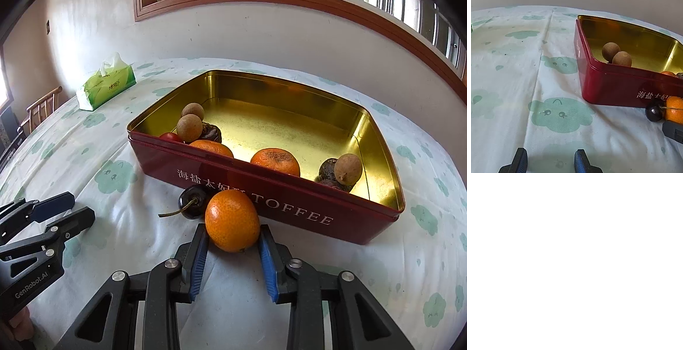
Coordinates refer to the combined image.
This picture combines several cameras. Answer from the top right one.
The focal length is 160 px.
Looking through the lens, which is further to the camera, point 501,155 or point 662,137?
point 662,137

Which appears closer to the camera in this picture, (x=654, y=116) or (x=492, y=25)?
(x=654, y=116)

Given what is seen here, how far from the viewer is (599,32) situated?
300mm

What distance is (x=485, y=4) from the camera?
570 millimetres

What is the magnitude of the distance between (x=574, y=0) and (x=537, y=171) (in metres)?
0.655

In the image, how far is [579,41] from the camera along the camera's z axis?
0.213 meters

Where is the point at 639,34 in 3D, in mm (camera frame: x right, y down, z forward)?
(133, -112, 306)

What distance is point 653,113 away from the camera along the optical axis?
0.521 ft

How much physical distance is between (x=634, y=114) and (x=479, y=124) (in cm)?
16.7

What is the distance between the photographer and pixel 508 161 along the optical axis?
0.109 metres

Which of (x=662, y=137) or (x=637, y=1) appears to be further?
(x=637, y=1)

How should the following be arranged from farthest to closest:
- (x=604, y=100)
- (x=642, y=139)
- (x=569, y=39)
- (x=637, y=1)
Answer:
(x=637, y=1) → (x=569, y=39) → (x=604, y=100) → (x=642, y=139)

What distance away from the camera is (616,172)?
11.7 centimetres

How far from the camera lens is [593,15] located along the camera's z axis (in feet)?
1.538

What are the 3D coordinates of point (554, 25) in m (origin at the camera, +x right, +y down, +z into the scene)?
(-0.047, -0.147, 0.356)

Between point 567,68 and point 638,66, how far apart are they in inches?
5.02

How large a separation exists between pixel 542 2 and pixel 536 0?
27mm

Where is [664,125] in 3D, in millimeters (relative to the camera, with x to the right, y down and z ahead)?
(100, 39, 154)

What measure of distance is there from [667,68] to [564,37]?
217 mm

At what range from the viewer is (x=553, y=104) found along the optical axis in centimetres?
16.5

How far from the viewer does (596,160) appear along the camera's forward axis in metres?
0.124

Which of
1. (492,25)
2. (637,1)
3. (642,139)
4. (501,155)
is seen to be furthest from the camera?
(637,1)

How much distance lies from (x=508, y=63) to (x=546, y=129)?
0.126 m
